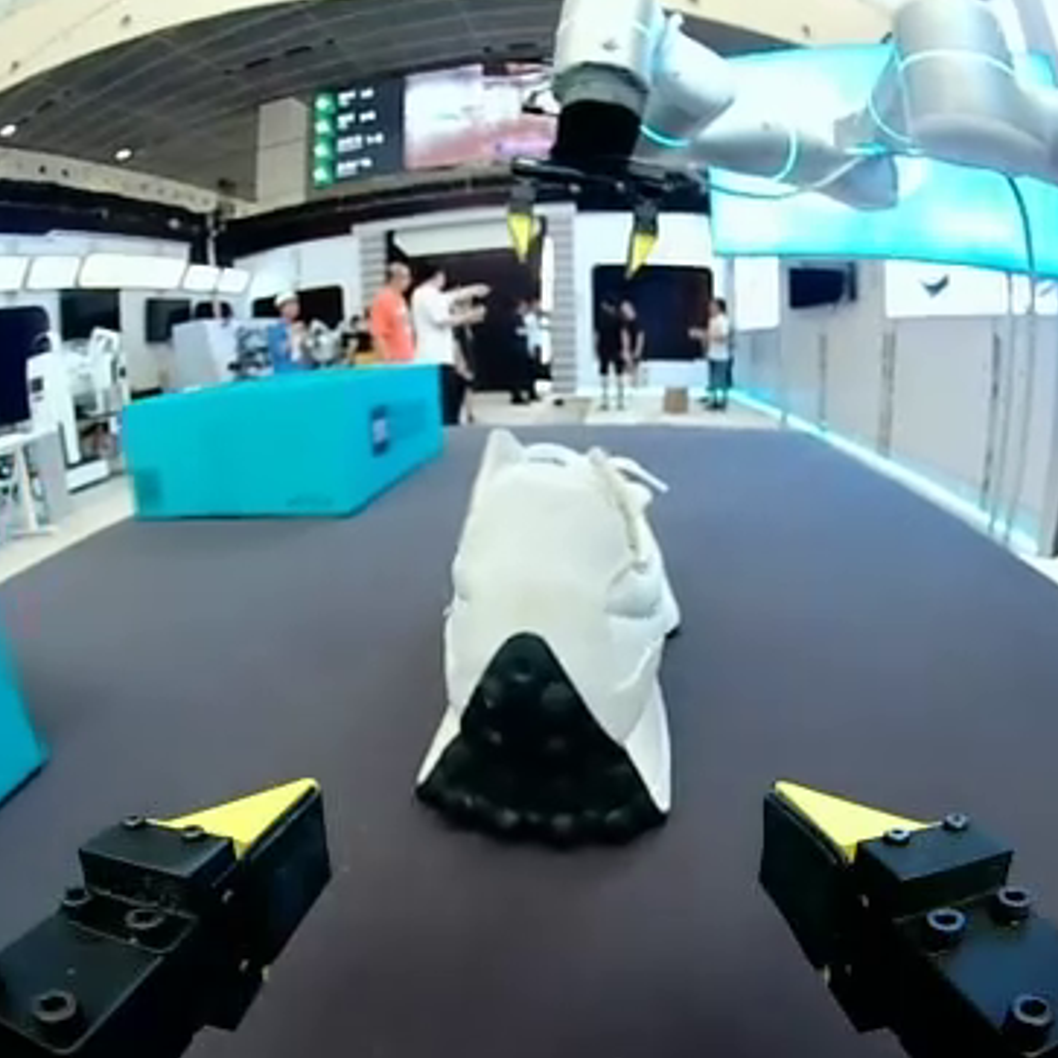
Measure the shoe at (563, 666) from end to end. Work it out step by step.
Physical span ≈ 12.7 cm
Endpoints: (537, 838), (597, 452)
Apparent span = √((597 − 537)² + (838 − 452)²) = 391 px
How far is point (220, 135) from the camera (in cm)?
501.5
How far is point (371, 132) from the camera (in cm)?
497.3
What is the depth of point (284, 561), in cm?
47.4
